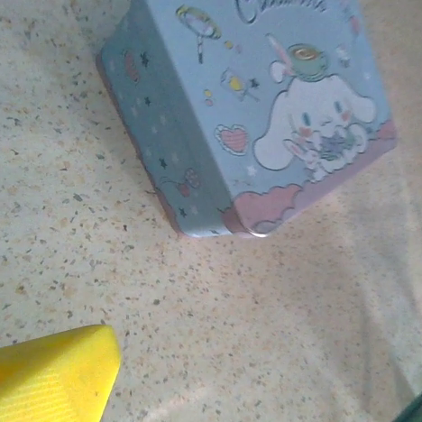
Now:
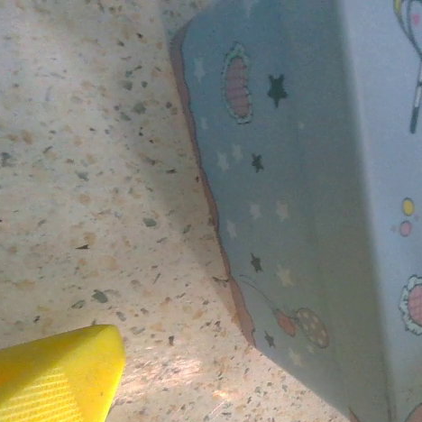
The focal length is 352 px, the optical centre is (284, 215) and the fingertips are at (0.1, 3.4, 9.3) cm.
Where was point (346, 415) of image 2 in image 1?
[218, 216]
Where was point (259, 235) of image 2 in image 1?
[159, 143]
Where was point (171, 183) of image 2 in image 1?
[109, 134]
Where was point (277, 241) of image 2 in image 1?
[166, 139]
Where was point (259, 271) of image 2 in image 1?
[165, 167]
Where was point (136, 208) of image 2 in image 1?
[91, 148]
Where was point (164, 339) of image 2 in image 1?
[120, 226]
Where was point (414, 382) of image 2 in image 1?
[237, 178]
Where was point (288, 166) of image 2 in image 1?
[158, 93]
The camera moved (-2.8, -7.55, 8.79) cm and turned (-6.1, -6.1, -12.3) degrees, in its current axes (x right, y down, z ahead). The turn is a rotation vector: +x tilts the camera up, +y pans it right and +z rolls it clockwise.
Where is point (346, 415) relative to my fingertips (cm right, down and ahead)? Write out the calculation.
In image 1: (218, 216)
Lens distortion: small
With the camera's turn undone = (218, 216) rotated by (6.1, 6.1, 12.3) degrees = (261, 169)
Parallax in y = 169 - 415 = -246 px
Pixels from centre = 169 - 215 = -46 px
Depth = (focal length * move down - pixels from centre * move ahead) / parallax = (352 * (-7.55) - (-46) * 8.79) / (-246) = (-2657.6 - (-404.34)) / (-246) = -2253.26 / (-246) = 9.2 cm
Right of the camera = (x - centre x) * depth / focal length = (346 - 284) * 9.2 / 352 = 1.6 cm
Down from the camera = (y - centre y) * depth / focal length = (415 - 215) * 9.2 / 352 = 5.2 cm
Offset = (right, down, depth) - fingertips = (1.6, 5.2, 9.2) - (0.1, 3.4, 9.3) = (1.5, 1.8, -0.1) cm
Would the fingertips close on that exact spot? maybe
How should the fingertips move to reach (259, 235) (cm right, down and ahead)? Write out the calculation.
In image 1: (159, 143)
Lens distortion: small
With the camera's turn undone = (159, 143) rotated by (6.1, 6.1, 12.3) degrees = (218, 85)
Parallax in y = 85 - 235 = -150 px
Pixels from centre = 85 - 215 = -130 px
Depth = (focal length * move down - pixels from centre * move ahead) / parallax = (352 * (-7.55) - (-130) * 8.79) / (-150) = (-2657.6 - (-1142.7)) / (-150) = -1514.9 / (-150) = 10.1 cm
Right of the camera = (x - centre x) * depth / focal length = (259 - 284) * 10.1 / 352 = -0.7 cm
Down from the camera = (y - centre y) * depth / focal length = (235 - 215) * 10.1 / 352 = 0.6 cm
Offset = (right, down, depth) - fingertips = (-0.7, 0.6, 10.1) - (0.1, 3.4, 9.3) = (-0.8, -2.8, 0.8) cm
Would the fingertips close on that exact spot? no
